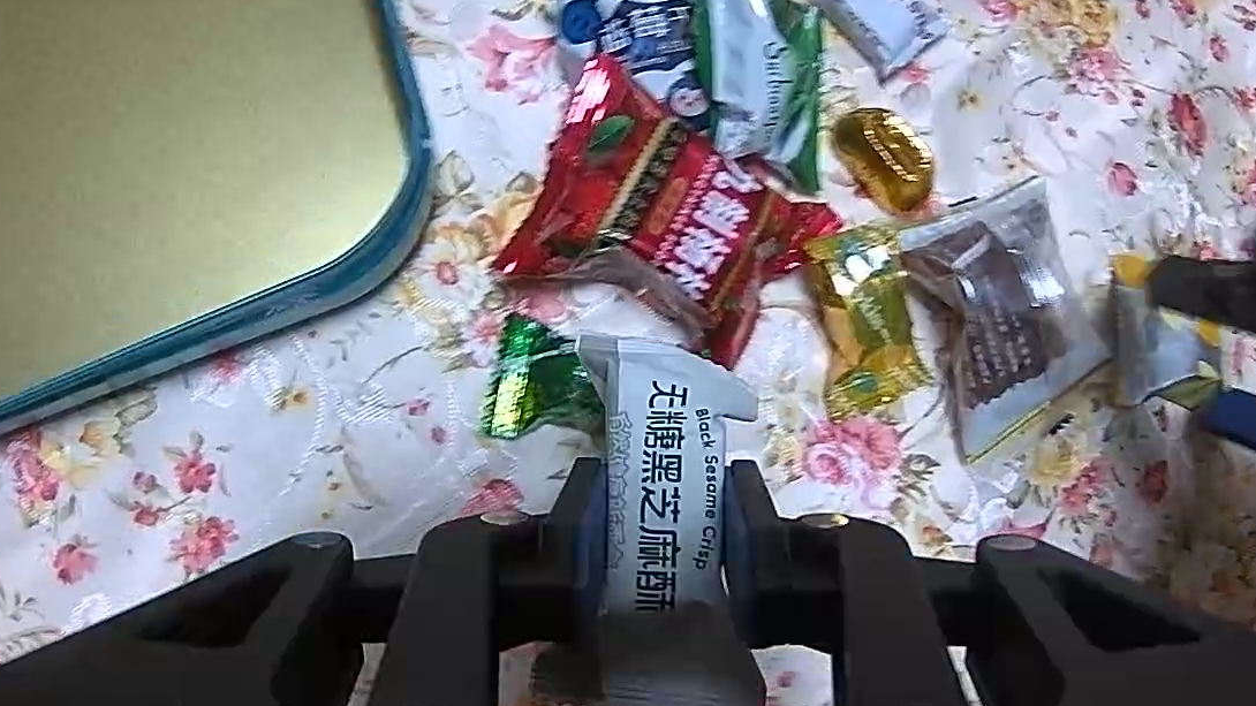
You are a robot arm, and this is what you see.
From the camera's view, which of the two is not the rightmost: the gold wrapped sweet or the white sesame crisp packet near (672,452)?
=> the white sesame crisp packet
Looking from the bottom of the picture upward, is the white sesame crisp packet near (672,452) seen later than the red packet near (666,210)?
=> no
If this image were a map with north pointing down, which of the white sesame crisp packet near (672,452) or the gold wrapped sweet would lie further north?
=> the white sesame crisp packet
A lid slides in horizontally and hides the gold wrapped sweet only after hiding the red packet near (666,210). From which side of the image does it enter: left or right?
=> left
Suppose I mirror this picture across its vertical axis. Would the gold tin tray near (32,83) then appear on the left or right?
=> right
